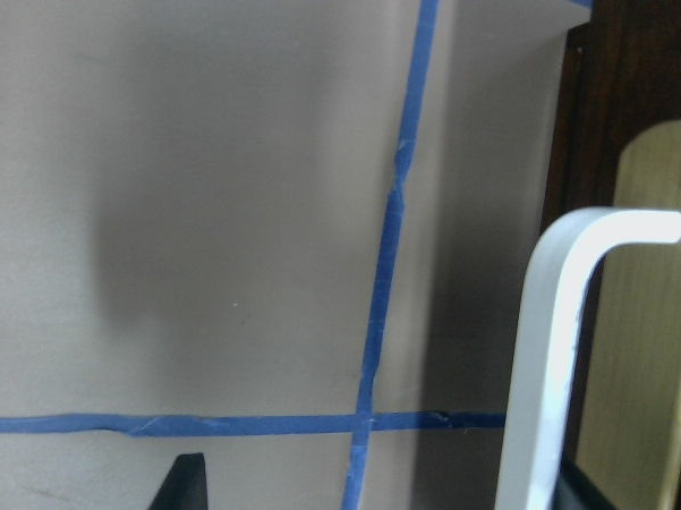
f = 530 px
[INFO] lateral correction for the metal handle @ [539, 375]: right
